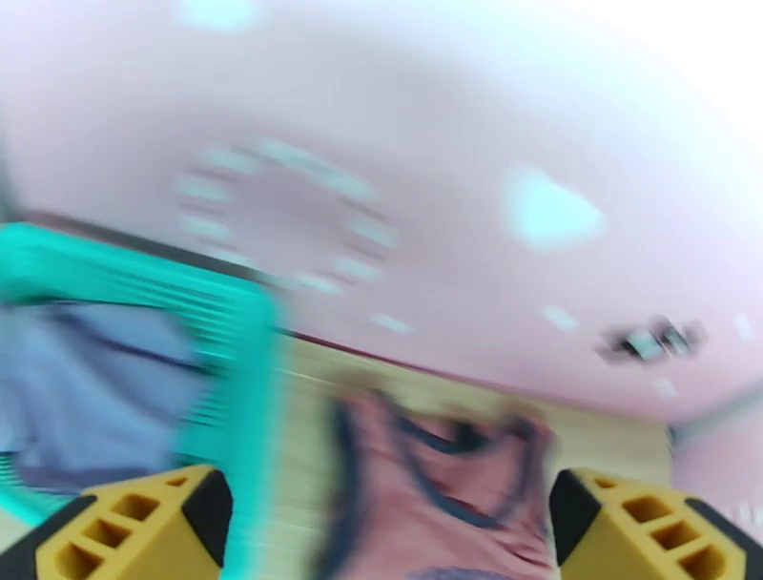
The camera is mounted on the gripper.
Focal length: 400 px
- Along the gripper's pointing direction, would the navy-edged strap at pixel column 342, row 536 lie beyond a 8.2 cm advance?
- Yes
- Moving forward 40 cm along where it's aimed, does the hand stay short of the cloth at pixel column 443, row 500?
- No
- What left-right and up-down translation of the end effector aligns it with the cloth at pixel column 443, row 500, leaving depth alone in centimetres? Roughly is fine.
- Right 6 cm, then down 28 cm
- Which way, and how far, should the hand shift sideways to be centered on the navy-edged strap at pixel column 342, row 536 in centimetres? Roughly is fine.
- Left 4 cm
